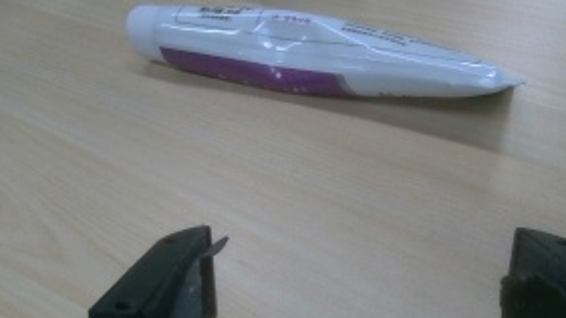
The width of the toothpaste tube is 3.4 cm.
